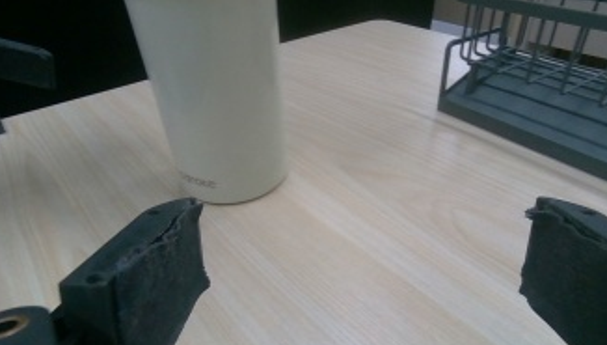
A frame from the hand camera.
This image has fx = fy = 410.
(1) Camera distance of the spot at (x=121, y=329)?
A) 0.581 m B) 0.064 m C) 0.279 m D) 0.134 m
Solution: B) 0.064 m
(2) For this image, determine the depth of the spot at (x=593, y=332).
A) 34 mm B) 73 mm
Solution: B) 73 mm
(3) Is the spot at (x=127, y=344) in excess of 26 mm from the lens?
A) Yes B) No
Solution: A) Yes
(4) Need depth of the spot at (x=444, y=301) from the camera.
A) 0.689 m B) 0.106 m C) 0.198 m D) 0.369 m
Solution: C) 0.198 m
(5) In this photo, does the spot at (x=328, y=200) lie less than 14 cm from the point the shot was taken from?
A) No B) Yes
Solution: A) No
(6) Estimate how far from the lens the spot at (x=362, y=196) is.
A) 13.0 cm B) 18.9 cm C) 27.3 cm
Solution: C) 27.3 cm
